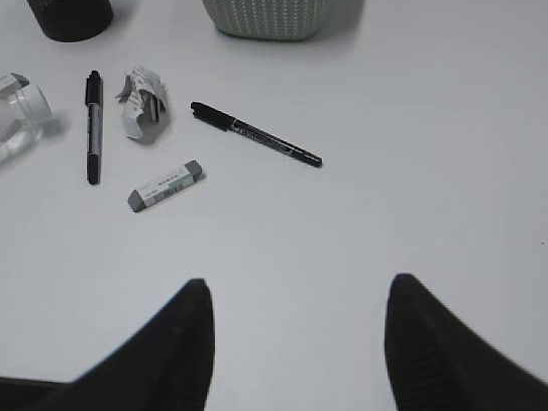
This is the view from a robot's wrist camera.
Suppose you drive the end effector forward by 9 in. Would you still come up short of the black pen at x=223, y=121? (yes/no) yes
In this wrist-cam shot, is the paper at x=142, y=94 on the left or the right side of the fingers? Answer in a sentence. Relative to the gripper, the paper at x=142, y=94 is on the left.
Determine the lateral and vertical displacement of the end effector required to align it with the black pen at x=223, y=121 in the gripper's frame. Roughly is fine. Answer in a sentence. To center the black pen at x=223, y=121 on the tool axis, the gripper moves 7 cm to the left and 4 cm down.
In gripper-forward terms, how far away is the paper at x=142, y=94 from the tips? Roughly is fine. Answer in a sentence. Moving straight along its axis, the tool tip reaches the level of the paper at x=142, y=94 after 34 cm.
